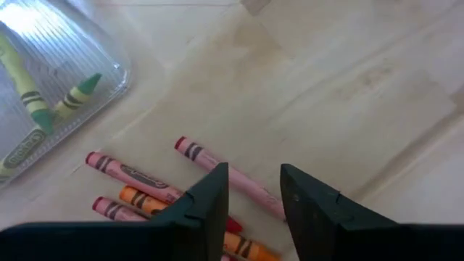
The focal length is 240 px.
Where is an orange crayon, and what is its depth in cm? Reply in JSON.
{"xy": [242, 247], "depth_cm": 12.0}
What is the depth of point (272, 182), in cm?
12.4
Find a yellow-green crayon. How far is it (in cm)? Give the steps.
Location: (32, 101)
Endpoints: (16, 88), (32, 79)
Span in the image = sqrt((32 - 16)^2 + (88 - 79)^2) = 18 px
Physical span ≈ 1.1 cm
Depth = focal length * physical span / span in the image = 240 * 1.1 / 18 = 14.7 cm
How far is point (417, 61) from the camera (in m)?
0.119
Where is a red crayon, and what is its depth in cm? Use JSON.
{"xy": [193, 151], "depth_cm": 12.8}
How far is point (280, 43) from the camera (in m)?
0.126
